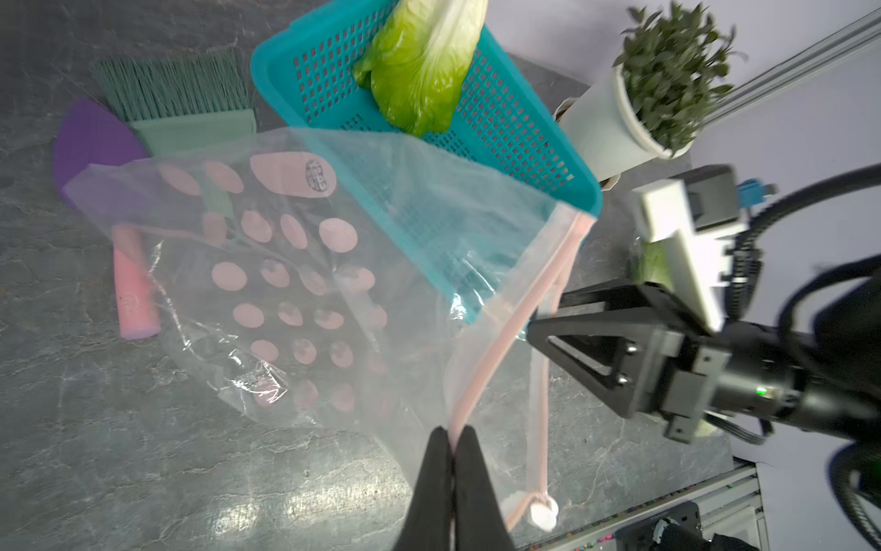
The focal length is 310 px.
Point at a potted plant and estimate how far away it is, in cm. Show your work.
Position in the image: (634, 119)
Edges: (613, 69), (702, 125)
Size in pixels = √((702 − 613)² + (125 − 69)²) = 105 px
Physical size ≈ 13.8 cm
Depth = focal length × physical size ÷ size in pixels = 310 × 13.8 ÷ 105 = 40.7 cm
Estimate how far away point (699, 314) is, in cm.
17.8
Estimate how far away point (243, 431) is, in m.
0.309
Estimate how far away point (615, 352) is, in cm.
18.0
